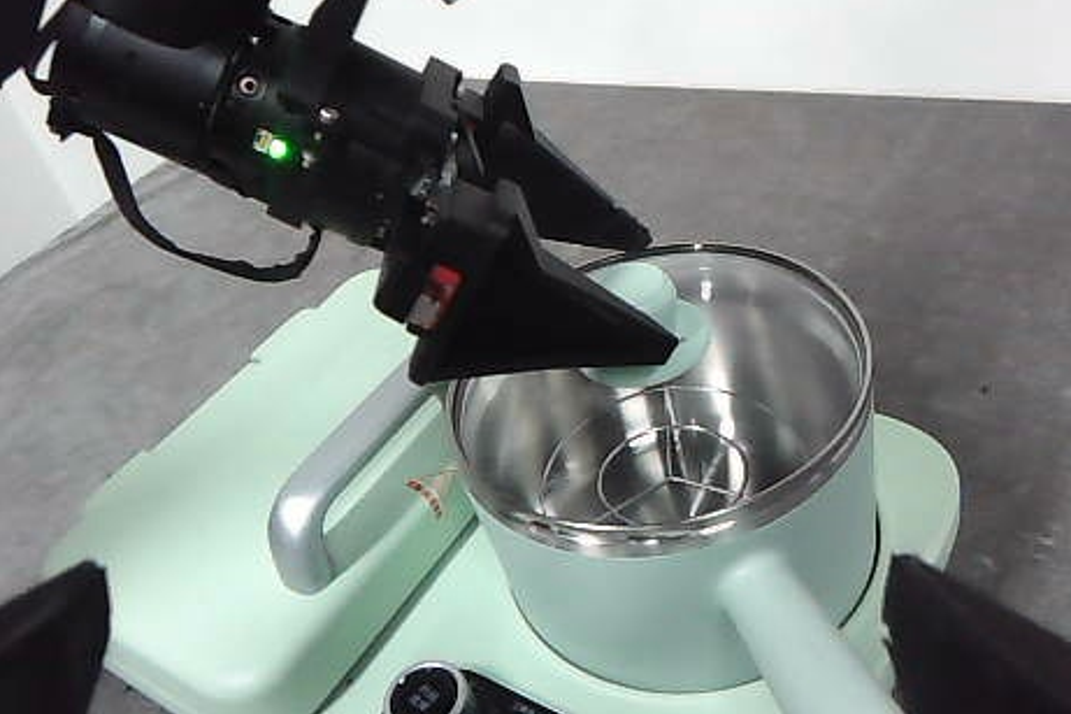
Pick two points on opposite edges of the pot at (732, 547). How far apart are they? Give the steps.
Real span ≈ 13.6 cm
Opposite edges: (507, 577), (875, 524)
Span in the image = √((875 - 507)² + (577 - 524)²) = 372 px
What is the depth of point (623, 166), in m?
0.797
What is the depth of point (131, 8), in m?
0.285
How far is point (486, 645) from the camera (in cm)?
42.3
